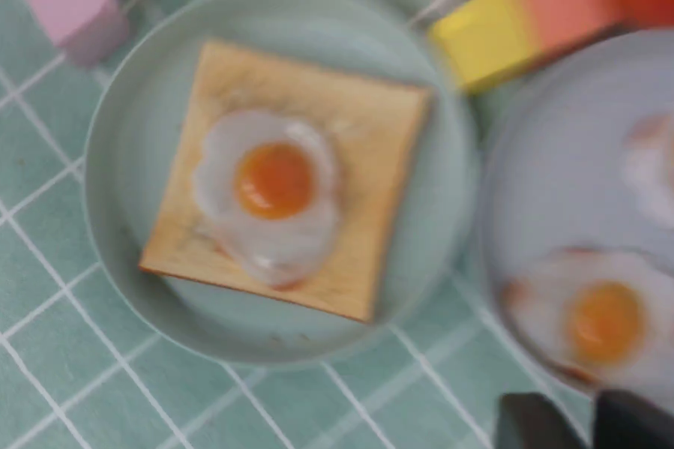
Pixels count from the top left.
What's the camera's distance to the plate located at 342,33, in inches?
~13.4in
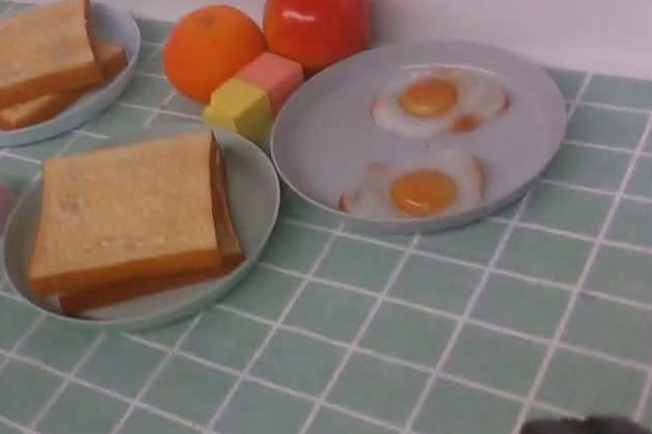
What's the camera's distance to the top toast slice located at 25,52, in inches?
~28.6in
